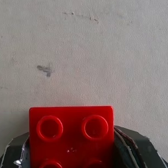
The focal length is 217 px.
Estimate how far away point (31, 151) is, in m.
0.08
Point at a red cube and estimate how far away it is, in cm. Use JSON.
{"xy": [71, 147], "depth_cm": 8.1}
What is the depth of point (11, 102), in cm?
10.8
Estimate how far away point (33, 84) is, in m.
0.11
